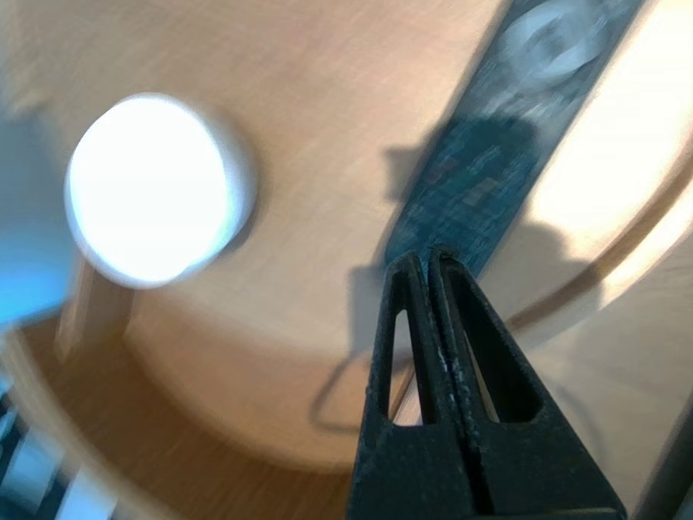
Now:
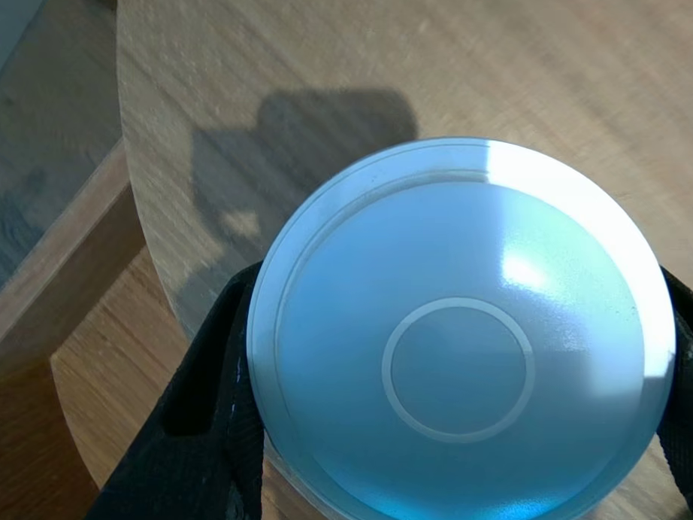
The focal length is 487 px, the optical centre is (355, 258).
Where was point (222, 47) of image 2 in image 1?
[91, 93]
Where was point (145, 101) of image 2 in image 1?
[73, 133]
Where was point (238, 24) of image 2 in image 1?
[93, 79]
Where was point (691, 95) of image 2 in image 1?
[284, 9]
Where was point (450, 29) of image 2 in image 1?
[171, 36]
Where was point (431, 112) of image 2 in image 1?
[179, 79]
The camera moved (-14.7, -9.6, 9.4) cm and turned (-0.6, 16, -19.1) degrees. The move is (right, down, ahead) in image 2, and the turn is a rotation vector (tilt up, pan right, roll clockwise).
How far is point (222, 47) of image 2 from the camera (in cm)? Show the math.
Same point in image 1: (91, 93)
Lens distortion: small
Without the rotation = (91, 93) rotated by (0.6, -16, 19.1) degrees = (-29, -67)
Disparity in x = -29 - 222 = -251 px
Pixels from centre = -29 - 355 = -384 px
Depth = (focal length * move right - pixels from centre * move ahead) / disparity = (487 * (-14.7) - (-384) * 9.4) / (-251) = (-7158.9 - (-3609.6)) / (-251) = -3549.3 / (-251) = 14.1 cm
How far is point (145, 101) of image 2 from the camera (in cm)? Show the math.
Same point in image 1: (73, 133)
Lens distortion: small
Without the rotation = (73, 133) rotated by (0.6, -16, 19.1) degrees = (-71, -32)
Disparity in x = -71 - 145 = -216 px
Pixels from centre = -71 - 355 = -426 px
Depth = (focal length * move right - pixels from centre * move ahead) / disparity = (487 * (-14.7) - (-426) * 9.4) / (-216) = (-7158.9 - (-4004.4)) / (-216) = -3154.5 / (-216) = 14.6 cm
